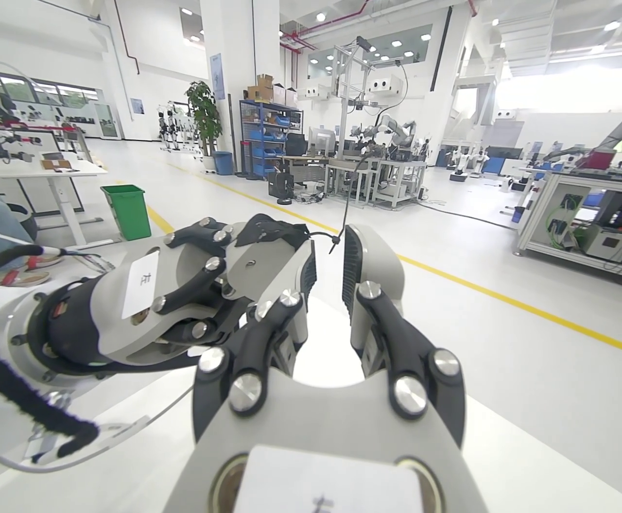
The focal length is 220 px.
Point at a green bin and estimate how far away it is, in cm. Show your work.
Location: (126, 209)
Opposite edges: (121, 184), (130, 240)
Span in pixels = sqrt((130 - 121)^2 + (240 - 184)^2) = 57 px
Real span ≈ 51.0 cm
Depth = focal length * real span / span in pixels = 220 * 51.0 / 57 = 196.8 cm
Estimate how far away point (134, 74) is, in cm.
564.8
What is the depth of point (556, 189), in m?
2.244
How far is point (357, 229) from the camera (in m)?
0.118
